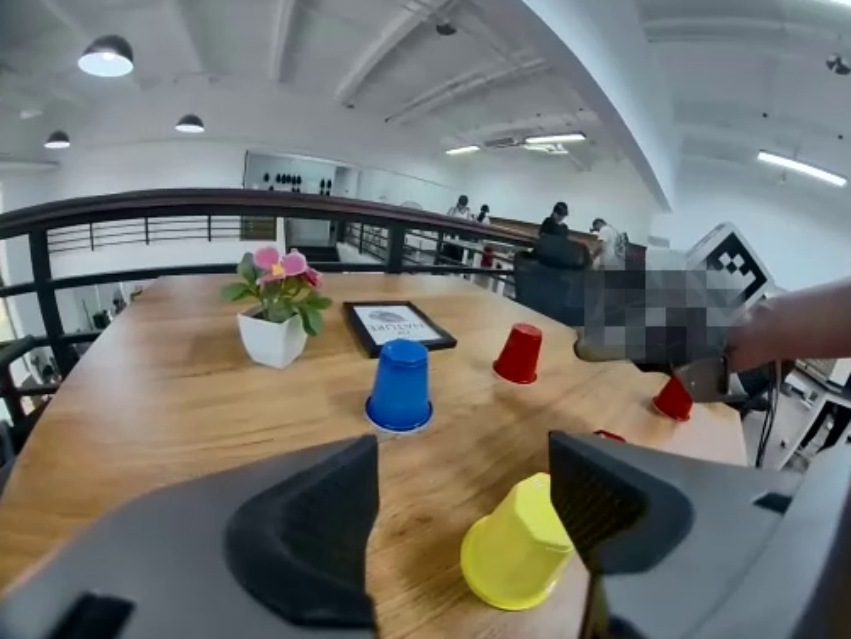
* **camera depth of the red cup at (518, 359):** 36.7 cm
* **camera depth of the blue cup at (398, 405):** 23.6 cm
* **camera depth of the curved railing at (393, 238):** 92.6 cm
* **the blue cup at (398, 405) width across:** 5.1 cm
